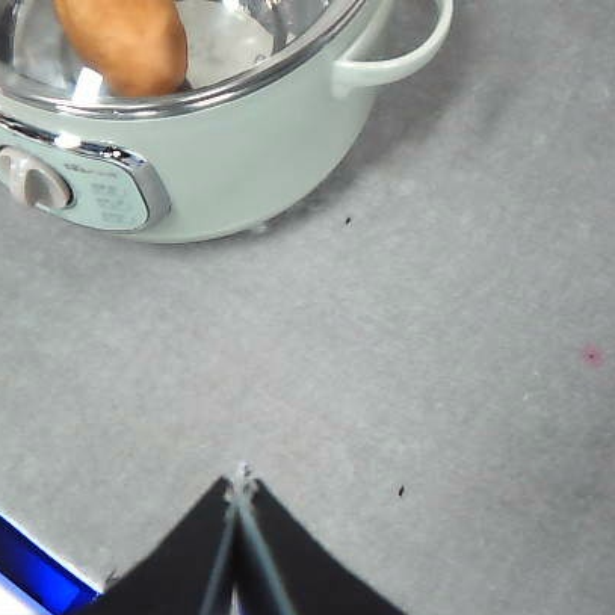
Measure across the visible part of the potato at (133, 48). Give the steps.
Real size ~ 5.6 cm
Opposite edges: (76, 48), (186, 48)
Size in pixels = 186 - 76 = 110 px
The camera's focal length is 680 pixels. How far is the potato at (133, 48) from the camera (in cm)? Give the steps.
Depth = focal length * real size / size in pixels = 680 * 5.6 / 110 = 34.6 cm
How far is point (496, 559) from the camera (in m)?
0.35
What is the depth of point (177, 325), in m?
0.40
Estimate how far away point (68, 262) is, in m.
0.42
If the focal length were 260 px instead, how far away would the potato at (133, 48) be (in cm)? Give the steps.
Depth = focal length * real size / size in pixels = 260 * 5.6 / 110 = 13.2 cm
